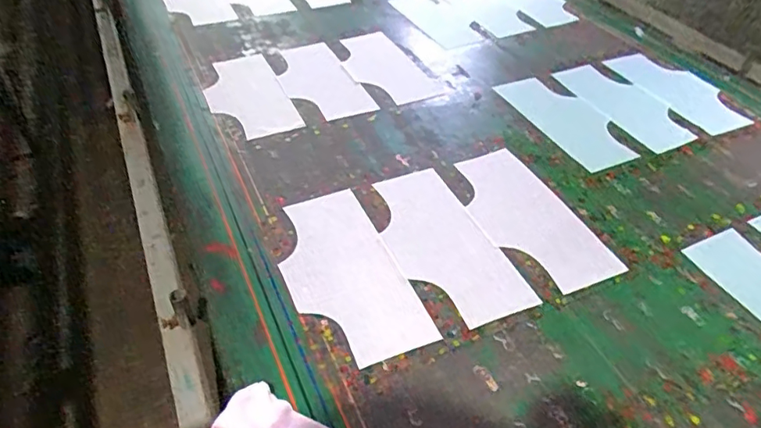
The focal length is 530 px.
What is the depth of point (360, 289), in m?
0.74
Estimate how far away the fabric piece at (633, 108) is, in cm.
108.4
